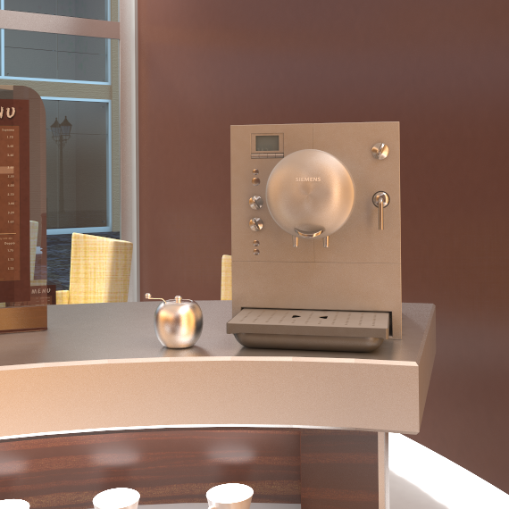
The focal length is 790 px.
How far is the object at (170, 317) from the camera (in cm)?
120.1
